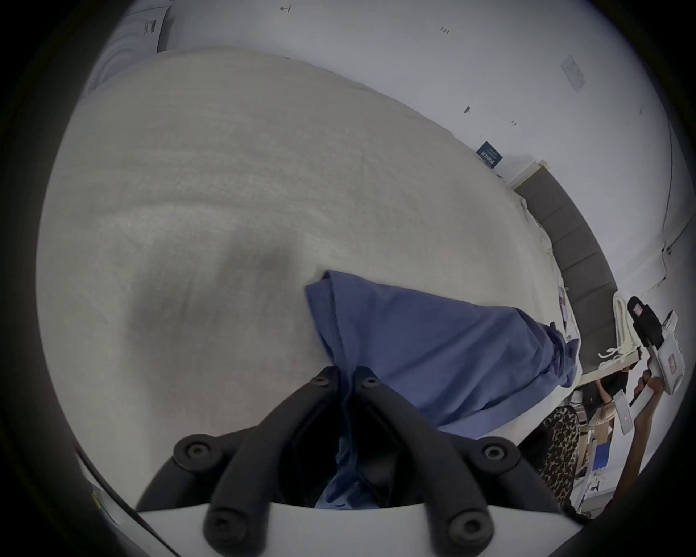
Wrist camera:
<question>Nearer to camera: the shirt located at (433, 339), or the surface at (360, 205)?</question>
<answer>The shirt located at (433, 339).</answer>
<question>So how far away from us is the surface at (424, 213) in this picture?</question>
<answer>23.2cm.</answer>
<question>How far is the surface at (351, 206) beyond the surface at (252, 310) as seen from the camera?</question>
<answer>6.9cm.</answer>
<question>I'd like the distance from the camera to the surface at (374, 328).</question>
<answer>13.9cm.</answer>
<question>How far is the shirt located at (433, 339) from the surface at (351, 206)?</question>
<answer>13.5cm.</answer>
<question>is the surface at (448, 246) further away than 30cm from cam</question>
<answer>Nope.</answer>
